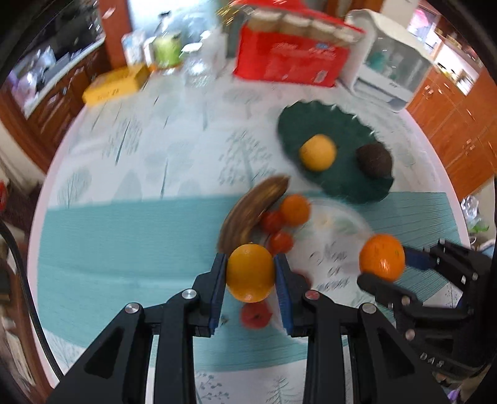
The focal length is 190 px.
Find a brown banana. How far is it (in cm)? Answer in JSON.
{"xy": [244, 216], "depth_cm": 21.2}
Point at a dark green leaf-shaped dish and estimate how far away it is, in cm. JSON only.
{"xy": [301, 121], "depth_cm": 32.3}
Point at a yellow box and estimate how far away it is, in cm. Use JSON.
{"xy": [126, 80], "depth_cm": 31.8}
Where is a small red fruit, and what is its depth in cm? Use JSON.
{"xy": [254, 314], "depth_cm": 17.7}
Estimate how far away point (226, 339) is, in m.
0.184
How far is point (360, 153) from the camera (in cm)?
28.3
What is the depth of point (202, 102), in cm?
34.1
